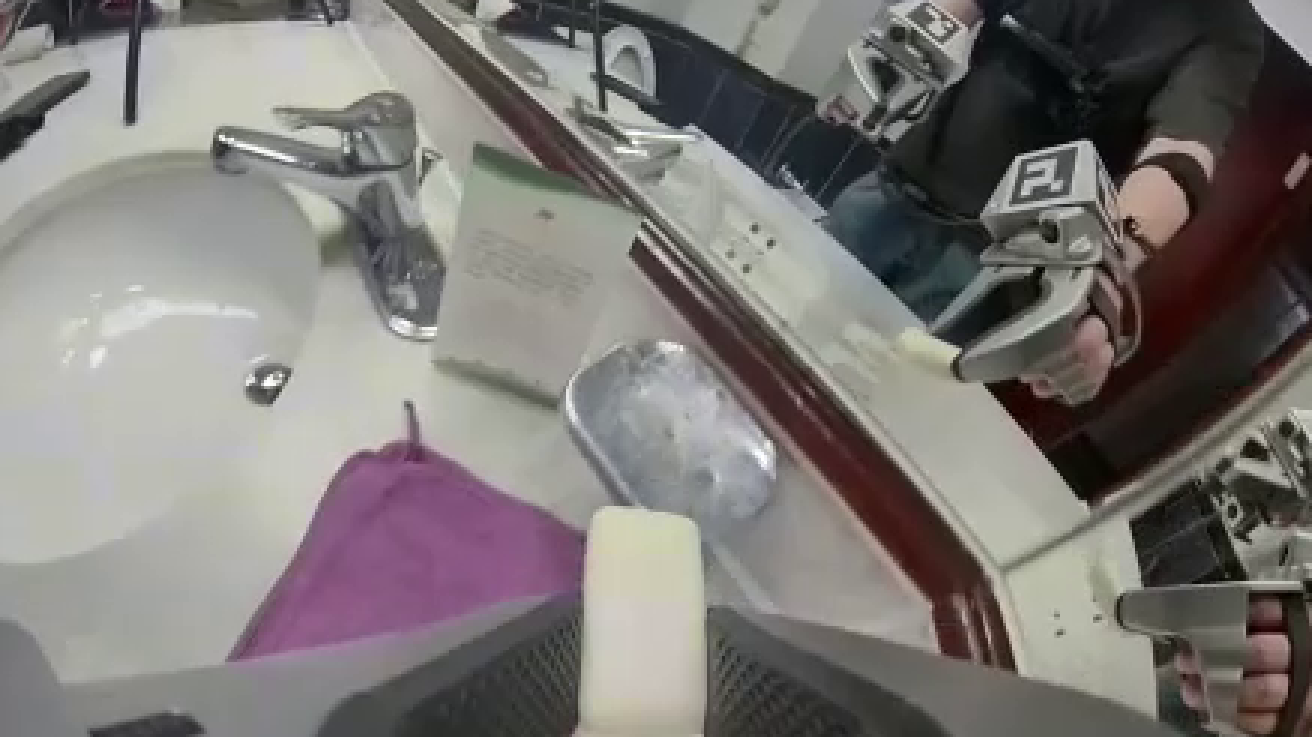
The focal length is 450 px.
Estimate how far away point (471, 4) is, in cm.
100.4
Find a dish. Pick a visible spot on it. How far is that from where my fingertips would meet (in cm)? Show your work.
Where the fingertips would meet: at (618, 584), depth ≈ 10.7 cm
Dish: at (669, 429), depth ≈ 21.3 cm
Ahead = object depth − fingertip depth = 21.3 − 10.7 = 10.6 cm
Right of the fingertips ≈ 1.8 cm
Down from the fingertips ≈ -2.6 cm
Total distance = √(ahead² + right² + down²) = √(10.6² + 1.8² + (-2.6)²) = 11.1 cm
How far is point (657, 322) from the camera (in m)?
0.25
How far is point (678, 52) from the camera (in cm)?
173.9
